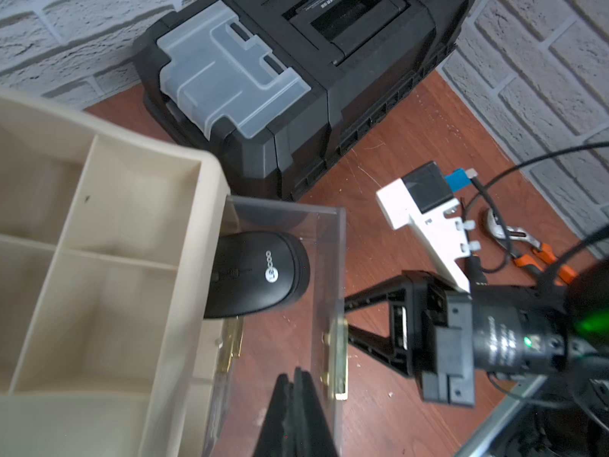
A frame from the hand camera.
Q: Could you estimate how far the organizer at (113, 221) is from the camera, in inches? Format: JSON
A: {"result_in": 5.3}
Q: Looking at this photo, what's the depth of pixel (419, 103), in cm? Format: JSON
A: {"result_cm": 50.4}
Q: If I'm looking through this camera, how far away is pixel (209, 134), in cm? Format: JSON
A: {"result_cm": 23.2}
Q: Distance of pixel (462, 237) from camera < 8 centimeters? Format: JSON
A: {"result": false}
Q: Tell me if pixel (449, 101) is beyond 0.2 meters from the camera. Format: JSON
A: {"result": true}
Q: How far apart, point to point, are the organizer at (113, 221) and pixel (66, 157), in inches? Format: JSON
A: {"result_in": 1.8}
